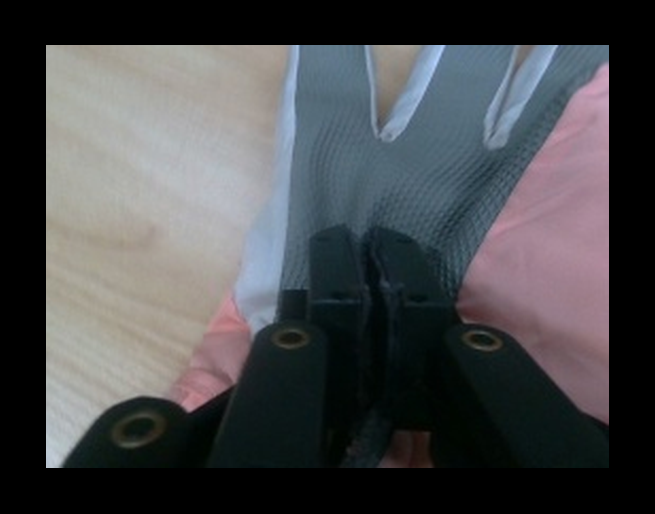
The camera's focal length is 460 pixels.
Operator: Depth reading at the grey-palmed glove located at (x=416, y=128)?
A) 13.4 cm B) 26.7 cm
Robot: A
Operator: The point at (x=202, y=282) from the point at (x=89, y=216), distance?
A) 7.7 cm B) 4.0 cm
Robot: B
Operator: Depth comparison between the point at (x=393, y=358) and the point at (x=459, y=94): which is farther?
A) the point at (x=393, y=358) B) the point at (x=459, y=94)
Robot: B
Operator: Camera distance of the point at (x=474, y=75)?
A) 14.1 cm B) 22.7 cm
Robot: A
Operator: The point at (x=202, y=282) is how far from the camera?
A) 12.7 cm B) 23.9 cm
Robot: A
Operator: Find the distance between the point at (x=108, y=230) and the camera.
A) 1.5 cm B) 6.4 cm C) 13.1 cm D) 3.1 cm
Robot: C
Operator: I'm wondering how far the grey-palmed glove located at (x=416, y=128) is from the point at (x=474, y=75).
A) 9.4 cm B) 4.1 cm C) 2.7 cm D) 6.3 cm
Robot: C
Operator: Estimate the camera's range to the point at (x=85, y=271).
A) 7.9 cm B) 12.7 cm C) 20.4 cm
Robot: B
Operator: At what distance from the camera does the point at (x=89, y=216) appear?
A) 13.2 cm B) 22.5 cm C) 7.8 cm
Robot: A
